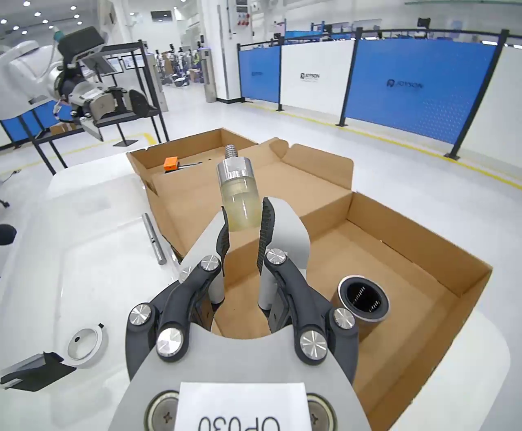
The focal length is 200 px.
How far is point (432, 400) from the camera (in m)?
0.18
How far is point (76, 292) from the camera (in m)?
0.30
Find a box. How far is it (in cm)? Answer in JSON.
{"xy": [415, 244], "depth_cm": 29.0}
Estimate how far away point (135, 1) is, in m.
3.97
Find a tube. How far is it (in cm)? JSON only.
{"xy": [363, 301], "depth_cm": 21.6}
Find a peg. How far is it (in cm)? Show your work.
Location: (238, 188)
Opposite edges: (220, 190), (256, 184)
Span in pixels = sqrt((256 - 220)^2 + (190 - 184)^2) = 36 px
True span: about 2.3 cm
Depth = focal length * true span / span in pixels = 200 * 2.3 / 36 = 12.8 cm
